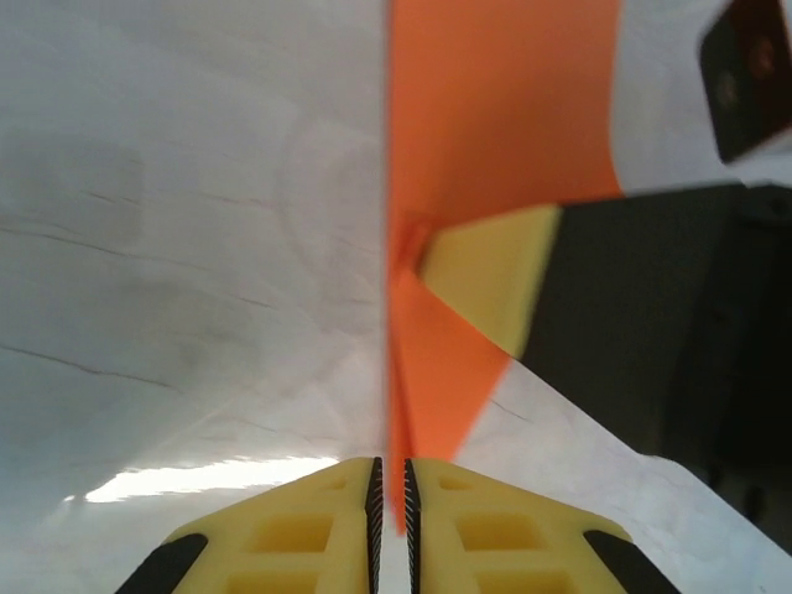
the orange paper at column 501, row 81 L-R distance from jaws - right by 3.3 centimetres
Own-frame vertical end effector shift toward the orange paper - up
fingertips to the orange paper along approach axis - 8.8 centimetres
